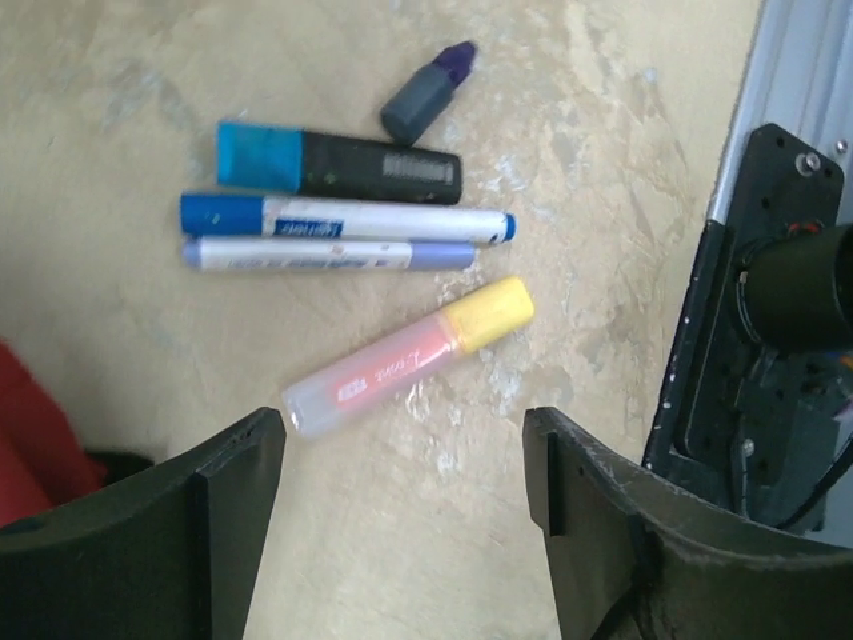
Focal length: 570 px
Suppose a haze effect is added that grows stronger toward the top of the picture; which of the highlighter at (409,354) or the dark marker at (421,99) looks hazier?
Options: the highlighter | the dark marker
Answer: the dark marker
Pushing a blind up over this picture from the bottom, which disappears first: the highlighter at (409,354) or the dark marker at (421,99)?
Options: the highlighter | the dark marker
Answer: the highlighter
